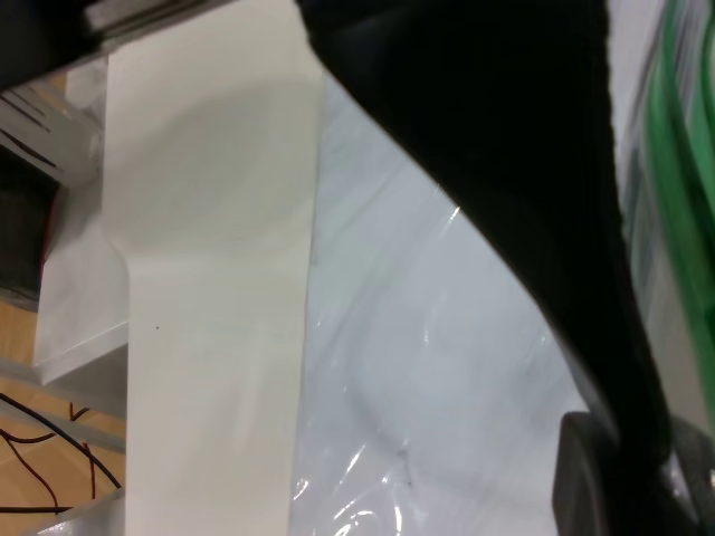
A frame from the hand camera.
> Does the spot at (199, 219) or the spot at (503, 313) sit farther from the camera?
the spot at (199, 219)
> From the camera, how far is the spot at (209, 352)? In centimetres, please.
33.9 cm
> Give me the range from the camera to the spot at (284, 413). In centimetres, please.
29.8 cm
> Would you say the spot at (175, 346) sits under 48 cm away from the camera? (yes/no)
yes
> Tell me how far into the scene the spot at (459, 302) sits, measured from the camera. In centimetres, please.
27.4 cm
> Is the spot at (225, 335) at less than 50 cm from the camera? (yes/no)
yes
